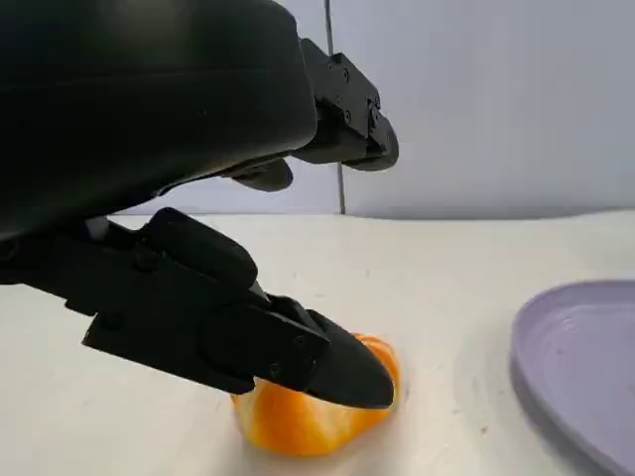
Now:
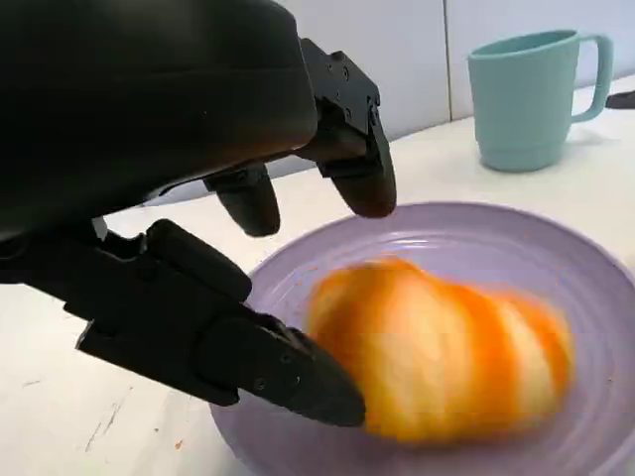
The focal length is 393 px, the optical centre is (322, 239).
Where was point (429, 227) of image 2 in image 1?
out of view
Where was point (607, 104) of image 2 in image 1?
out of view
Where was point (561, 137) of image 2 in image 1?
out of view
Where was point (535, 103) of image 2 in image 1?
out of view
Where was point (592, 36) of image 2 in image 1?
out of view
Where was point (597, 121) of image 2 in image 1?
out of view
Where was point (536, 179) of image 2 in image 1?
out of view
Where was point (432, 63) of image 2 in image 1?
out of view
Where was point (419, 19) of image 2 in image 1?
out of view
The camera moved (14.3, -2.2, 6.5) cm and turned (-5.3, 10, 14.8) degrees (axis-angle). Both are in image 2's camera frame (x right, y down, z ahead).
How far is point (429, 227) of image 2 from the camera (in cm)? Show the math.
Same point in image 1: out of view, so can't triangulate
Depth ~ 26.4 cm
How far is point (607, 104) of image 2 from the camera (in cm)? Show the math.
Same point in image 1: out of view, so can't triangulate
Depth ~ 41.5 cm
